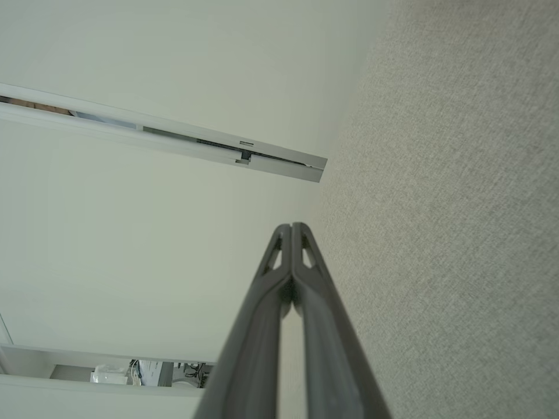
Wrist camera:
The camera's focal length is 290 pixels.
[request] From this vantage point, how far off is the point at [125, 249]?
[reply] 901mm
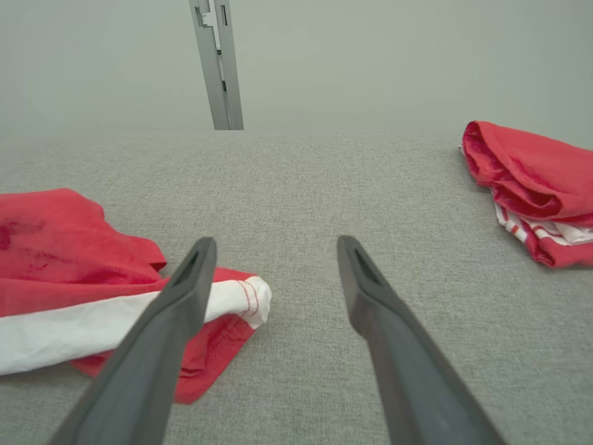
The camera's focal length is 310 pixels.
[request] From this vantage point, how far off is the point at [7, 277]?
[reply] 173mm
